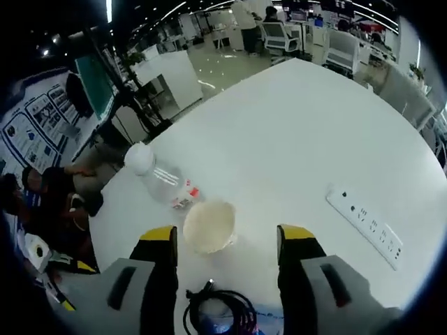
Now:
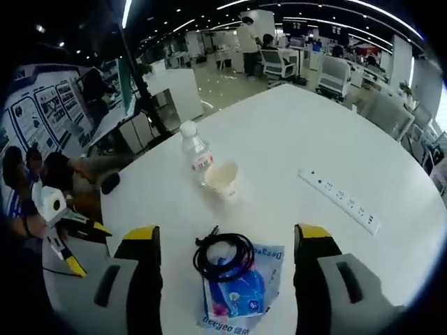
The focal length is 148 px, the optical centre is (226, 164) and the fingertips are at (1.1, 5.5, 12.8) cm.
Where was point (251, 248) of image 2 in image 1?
[252, 311]
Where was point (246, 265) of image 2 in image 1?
[246, 329]
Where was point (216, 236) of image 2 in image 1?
[210, 292]
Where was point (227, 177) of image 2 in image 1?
[218, 232]
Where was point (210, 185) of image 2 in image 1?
[193, 246]
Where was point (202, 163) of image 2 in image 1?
[179, 204]
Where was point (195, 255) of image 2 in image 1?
[186, 313]
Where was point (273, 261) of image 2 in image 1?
[277, 322]
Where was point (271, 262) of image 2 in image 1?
[275, 324]
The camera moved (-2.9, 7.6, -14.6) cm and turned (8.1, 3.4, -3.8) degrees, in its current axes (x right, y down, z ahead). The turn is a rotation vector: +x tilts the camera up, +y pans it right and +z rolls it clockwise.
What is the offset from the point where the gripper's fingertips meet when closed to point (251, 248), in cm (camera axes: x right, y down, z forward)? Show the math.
Same point in image 1: (252, 311)
Lens distortion: too large to triangulate
Depth by eye ≈ 23.7 cm
Right of the camera ≈ 4.7 cm
Down from the camera ≈ 15.6 cm
From the fingertips = (right, down, depth) - fingertips = (4.7, 15.6, 23.7) - (1.1, 5.5, 12.8) = (3.6, 10.1, 10.9) cm
Between the fingers? no
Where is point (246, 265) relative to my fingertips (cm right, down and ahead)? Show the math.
Same point in image 1: (246, 329)
Lens distortion: too large to triangulate
Depth by eye ≈ 21.1 cm
Right of the camera ≈ 3.4 cm
Down from the camera ≈ 17.6 cm
From the fingertips = (right, down, depth) - fingertips = (3.4, 17.6, 21.1) - (1.1, 5.5, 12.8) = (2.3, 12.1, 8.3) cm
Between the fingers? no
